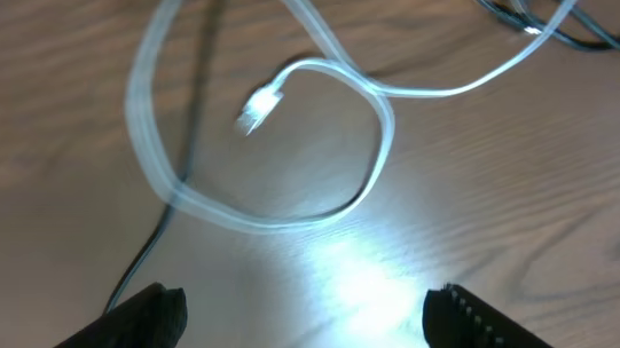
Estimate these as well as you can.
Lining my fingers up with the white plug at pixel [264, 100] takes a sideways move of 2.7 centimetres to the left.
From the hand camera's perspective, the white plug at pixel [264, 100] is offset from the gripper centerline by 0.9 centimetres up.
The gripper's remaining advance to be level with the white plug at pixel [264, 100] is 16.8 centimetres.
